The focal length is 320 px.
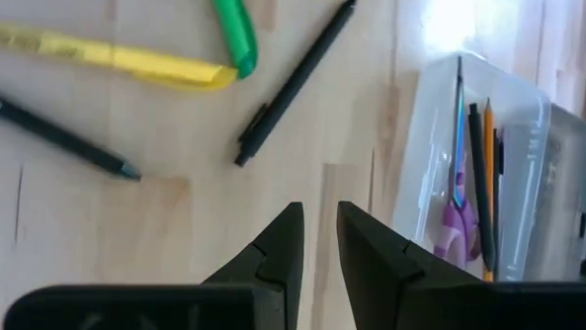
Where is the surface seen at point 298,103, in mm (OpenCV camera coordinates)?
(4, -41, 212)

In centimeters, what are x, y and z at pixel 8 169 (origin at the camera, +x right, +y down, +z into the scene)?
(-12.9, 0.2, 14.7)

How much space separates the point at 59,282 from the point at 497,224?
1.053 ft

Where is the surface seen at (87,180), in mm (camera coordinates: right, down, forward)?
(-103, 8, 161)

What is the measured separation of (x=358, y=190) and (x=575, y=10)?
1.221 ft

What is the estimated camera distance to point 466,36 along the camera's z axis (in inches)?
11.24

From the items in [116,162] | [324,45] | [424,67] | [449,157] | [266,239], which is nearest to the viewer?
[266,239]

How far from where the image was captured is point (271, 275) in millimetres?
60

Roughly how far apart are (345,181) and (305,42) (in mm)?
99

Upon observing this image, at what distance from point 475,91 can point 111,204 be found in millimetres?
295

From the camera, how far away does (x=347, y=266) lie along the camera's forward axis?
0.092 metres

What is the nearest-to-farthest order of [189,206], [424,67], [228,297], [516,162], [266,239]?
[228,297]
[266,239]
[189,206]
[424,67]
[516,162]

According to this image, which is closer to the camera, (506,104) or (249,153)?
(249,153)

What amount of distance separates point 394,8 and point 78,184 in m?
0.241

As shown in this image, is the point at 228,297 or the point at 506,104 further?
the point at 506,104

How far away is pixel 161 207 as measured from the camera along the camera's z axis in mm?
178

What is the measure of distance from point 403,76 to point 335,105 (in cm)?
7.0

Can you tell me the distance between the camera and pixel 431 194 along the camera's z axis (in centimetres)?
24.8

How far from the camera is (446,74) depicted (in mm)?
224

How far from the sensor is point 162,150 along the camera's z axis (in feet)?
0.579

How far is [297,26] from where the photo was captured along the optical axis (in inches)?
8.22

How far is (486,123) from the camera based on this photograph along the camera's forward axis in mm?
288

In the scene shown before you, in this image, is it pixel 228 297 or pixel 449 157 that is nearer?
pixel 228 297
